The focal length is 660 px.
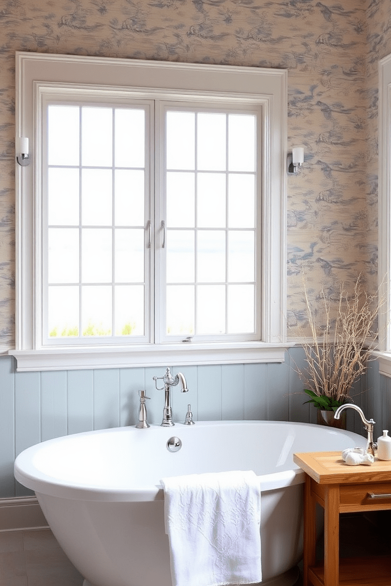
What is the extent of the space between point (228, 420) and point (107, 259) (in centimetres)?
106

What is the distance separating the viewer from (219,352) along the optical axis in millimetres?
3481

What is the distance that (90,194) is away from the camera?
341 cm

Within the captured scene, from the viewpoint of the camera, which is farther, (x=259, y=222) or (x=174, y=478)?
(x=259, y=222)

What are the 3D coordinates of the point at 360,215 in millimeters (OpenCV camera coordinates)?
(922, -436, 3639)

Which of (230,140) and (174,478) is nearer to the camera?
(174,478)

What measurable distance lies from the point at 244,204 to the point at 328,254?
540 mm

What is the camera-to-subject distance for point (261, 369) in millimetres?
3551

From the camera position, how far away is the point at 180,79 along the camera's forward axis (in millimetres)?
3369

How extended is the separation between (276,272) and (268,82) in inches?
40.1

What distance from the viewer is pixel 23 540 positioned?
10.5 feet

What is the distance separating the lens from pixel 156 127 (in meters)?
3.42

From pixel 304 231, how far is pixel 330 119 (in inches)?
25.0

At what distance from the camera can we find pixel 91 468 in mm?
3087

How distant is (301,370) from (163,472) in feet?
3.09

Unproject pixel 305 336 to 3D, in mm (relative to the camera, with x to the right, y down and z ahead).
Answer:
(608, 239, 3609)

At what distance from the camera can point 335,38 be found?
3.54 m

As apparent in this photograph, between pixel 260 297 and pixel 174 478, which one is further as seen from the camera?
pixel 260 297

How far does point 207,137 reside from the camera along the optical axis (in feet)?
11.5

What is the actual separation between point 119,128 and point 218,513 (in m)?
2.01

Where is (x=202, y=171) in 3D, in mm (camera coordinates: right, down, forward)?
(40, -658, 3511)
